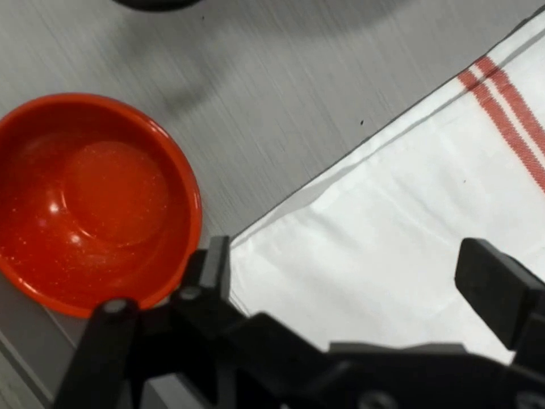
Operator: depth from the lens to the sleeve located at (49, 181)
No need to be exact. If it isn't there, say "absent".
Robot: absent
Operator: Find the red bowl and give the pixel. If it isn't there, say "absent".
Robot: (87, 205)
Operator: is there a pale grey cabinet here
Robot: nope
